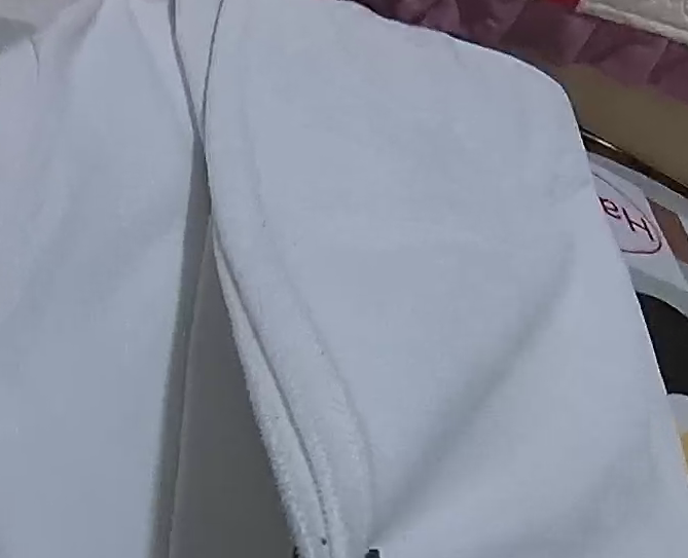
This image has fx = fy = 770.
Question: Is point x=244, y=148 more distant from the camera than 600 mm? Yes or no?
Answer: no

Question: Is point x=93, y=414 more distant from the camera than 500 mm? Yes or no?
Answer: no

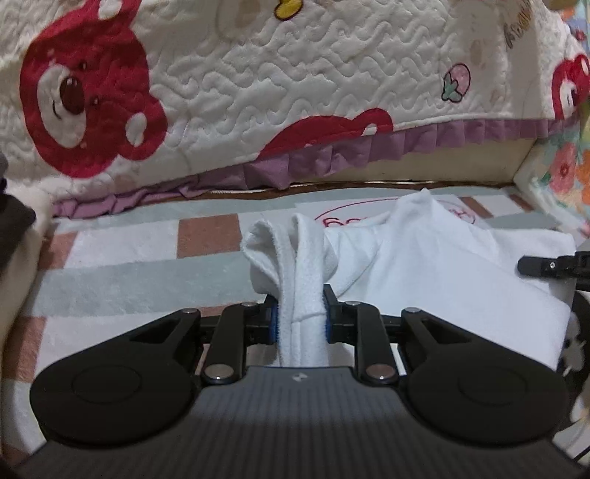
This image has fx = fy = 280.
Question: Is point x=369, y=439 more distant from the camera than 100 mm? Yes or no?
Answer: no

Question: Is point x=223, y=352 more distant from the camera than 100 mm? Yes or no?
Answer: no

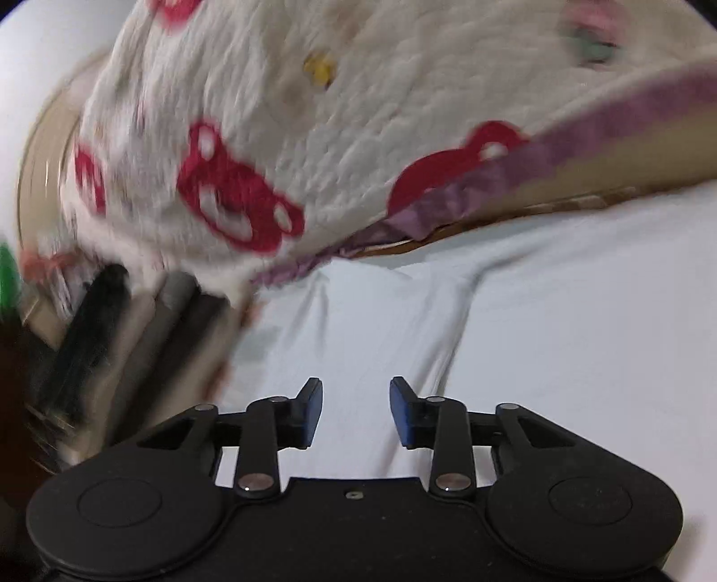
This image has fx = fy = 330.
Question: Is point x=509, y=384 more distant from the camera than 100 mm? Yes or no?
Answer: yes

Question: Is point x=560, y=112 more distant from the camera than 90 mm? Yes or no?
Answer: yes

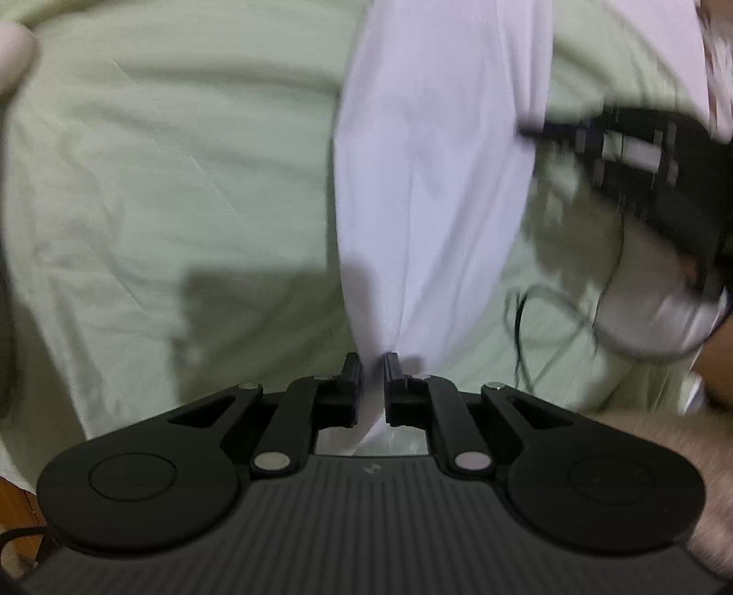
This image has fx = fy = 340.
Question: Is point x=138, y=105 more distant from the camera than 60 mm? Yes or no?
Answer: yes

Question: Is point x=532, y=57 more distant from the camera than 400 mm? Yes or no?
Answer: no

